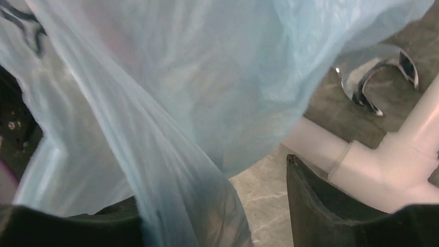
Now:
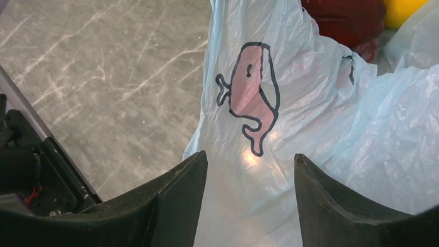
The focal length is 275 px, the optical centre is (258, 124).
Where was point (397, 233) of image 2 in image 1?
on the gripper
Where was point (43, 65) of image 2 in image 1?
out of view
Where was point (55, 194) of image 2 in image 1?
[13, 107]
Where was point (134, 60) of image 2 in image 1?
out of view
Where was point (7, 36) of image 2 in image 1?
out of view
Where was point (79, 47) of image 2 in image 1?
out of view
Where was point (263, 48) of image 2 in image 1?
out of view
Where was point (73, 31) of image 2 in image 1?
out of view
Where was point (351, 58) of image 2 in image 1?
out of view
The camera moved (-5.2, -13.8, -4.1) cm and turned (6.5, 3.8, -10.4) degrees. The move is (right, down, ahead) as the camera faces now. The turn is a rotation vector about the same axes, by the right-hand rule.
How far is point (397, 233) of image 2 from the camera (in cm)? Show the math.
In image 1: it moves with the camera, so can't triangulate
Estimated depth ≈ 4.3 cm
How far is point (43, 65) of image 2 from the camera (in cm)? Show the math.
In image 1: out of view, so can't triangulate
Estimated depth ≈ 41.3 cm
